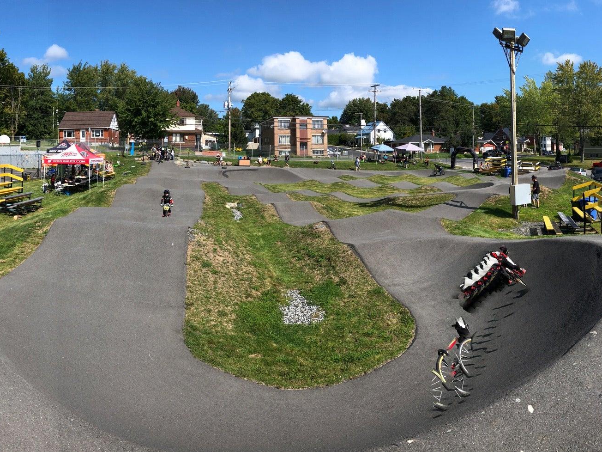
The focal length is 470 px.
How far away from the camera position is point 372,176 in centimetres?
4696

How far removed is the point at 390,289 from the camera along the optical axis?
14547 mm

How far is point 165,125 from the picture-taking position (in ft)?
193

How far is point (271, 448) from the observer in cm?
694

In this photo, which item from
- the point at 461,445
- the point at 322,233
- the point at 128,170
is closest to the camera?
the point at 461,445

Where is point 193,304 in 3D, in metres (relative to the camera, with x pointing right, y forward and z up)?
(-2.93, 13.08, -2.16)

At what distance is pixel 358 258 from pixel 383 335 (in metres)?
4.95

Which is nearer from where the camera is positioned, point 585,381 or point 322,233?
point 585,381

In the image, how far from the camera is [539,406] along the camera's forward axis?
21.0 ft

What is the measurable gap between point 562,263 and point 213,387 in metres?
9.39

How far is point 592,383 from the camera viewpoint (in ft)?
21.9

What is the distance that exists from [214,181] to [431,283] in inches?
984

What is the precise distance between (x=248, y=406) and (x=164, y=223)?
12246 millimetres

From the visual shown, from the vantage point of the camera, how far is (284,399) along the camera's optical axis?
29.2 ft

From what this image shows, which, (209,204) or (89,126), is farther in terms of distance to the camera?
(89,126)

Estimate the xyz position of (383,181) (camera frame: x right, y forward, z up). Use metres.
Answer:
(7.81, 44.09, 4.20)

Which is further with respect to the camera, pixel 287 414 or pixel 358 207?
pixel 358 207

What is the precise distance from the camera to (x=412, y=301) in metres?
13.6

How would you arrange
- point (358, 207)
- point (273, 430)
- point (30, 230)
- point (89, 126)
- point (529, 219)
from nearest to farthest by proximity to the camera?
point (273, 430) → point (30, 230) → point (529, 219) → point (358, 207) → point (89, 126)

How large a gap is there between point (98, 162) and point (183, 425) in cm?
2670

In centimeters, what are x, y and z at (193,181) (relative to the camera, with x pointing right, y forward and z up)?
(-753, 3361, 311)

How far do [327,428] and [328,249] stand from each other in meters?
10.8

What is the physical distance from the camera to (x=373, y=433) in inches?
282
